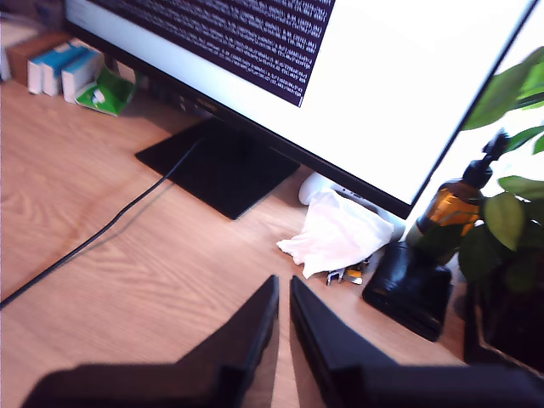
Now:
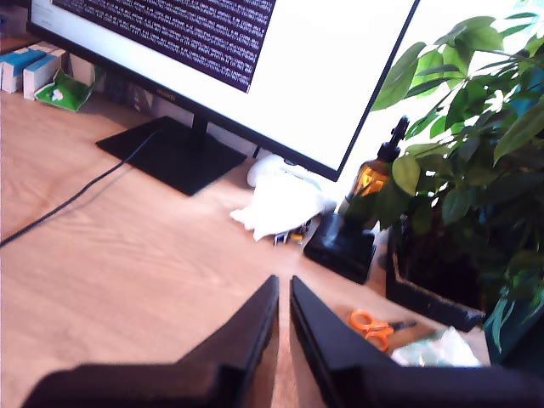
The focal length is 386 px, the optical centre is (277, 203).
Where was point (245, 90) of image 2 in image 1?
[297, 103]
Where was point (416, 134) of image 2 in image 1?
[513, 150]
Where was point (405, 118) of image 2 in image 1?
[502, 134]
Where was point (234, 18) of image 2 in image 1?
[287, 15]
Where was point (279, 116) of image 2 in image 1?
[338, 135]
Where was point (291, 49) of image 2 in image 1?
[357, 54]
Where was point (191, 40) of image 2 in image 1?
[235, 41]
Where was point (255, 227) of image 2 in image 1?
[305, 261]
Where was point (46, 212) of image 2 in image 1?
[76, 245]
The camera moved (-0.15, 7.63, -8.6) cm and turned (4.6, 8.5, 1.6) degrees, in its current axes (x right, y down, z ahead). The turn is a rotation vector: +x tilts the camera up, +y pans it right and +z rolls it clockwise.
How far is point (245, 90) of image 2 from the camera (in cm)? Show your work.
Same point in image 1: (297, 103)
Lens distortion: small
With the camera's turn undone = (297, 103) rotated by (-4.6, -8.5, -1.6) degrees = (237, 135)
Shift in y = 135 - 90 = 45 px
Pixels from centre = 135 - 203 = -68 px
Depth = (focal length * move down - pixels from centre * move ahead) / shift = (386 * 7.63 - (-68) * (-8.6)) / 45 = (2945.18 - 584.8) / 45 = 2360.38 / 45 = 52.5 cm
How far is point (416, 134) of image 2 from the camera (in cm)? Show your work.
Same point in image 1: (513, 150)
Lens distortion: small
With the camera's turn undone = (513, 150) rotated by (-4.6, -8.5, -1.6) degrees = (438, 179)
Shift in y = 179 - 134 = 45 px
Pixels from centre = 179 - 203 = -24 px
Depth = (focal length * move down - pixels from centre * move ahead) / shift = (386 * 7.63 - (-24) * (-8.6)) / 45 = (2945.18 - 206.4) / 45 = 2738.78 / 45 = 60.9 cm
